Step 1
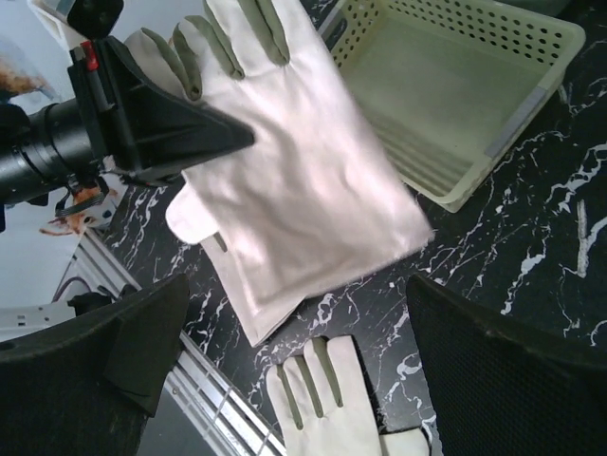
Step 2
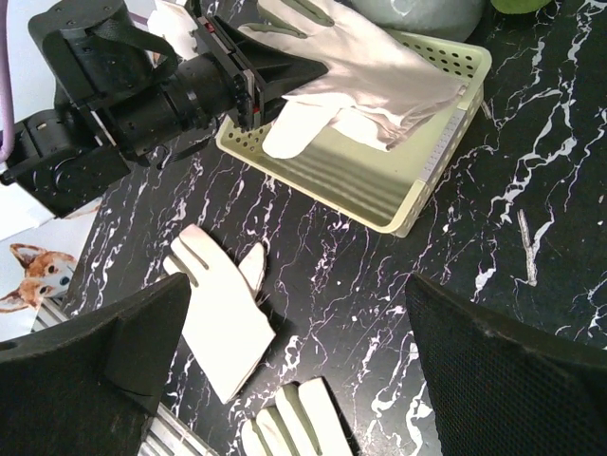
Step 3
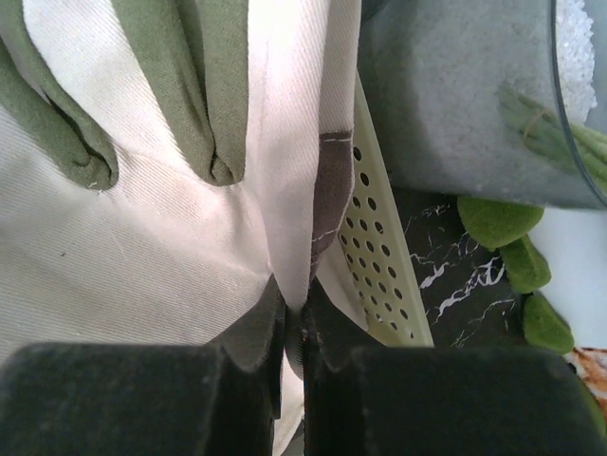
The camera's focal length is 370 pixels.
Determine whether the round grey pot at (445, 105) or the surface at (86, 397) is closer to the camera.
surface at (86, 397)

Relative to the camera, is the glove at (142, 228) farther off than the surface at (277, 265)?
yes

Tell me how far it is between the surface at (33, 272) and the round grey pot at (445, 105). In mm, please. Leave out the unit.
215

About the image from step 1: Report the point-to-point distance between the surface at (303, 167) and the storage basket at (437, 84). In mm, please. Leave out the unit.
321

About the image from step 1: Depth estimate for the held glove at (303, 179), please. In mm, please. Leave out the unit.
257

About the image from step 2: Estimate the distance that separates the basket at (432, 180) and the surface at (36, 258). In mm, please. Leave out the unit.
782

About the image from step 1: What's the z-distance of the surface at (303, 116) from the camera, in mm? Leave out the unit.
256

